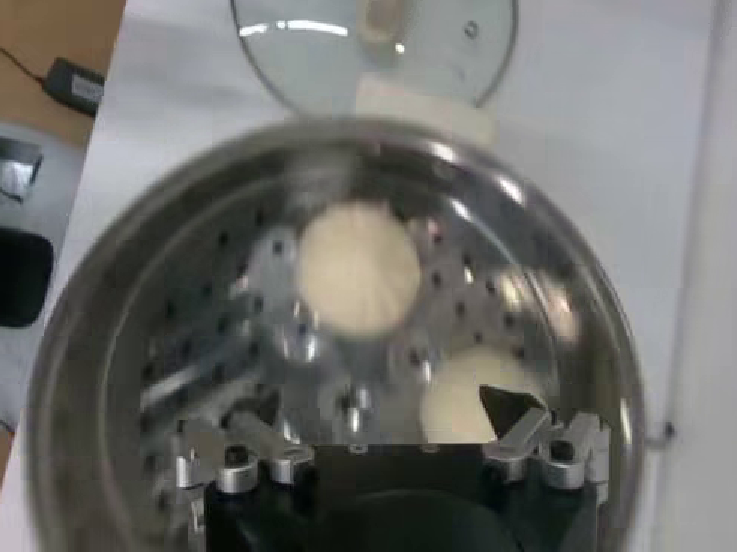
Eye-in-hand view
<question>What's the depth to the steamer at (87, 345)?
[1] 42.7 centimeters
[2] 15.0 centimeters
[3] 25.3 centimeters</question>
<answer>[3] 25.3 centimeters</answer>
<question>What's the depth to point (499, 47)?
[1] 49.4 centimeters
[2] 27.0 centimeters
[3] 14.7 centimeters
[4] 8.0 centimeters</question>
<answer>[1] 49.4 centimeters</answer>
<question>What's the depth to point (646, 218)?
[1] 28.1 centimeters
[2] 50.8 centimeters</question>
<answer>[2] 50.8 centimeters</answer>
<question>What's the depth to point (581, 93)?
[1] 97.7 centimeters
[2] 26.7 centimeters
[3] 186.7 centimeters
[4] 51.1 centimeters</question>
<answer>[4] 51.1 centimeters</answer>
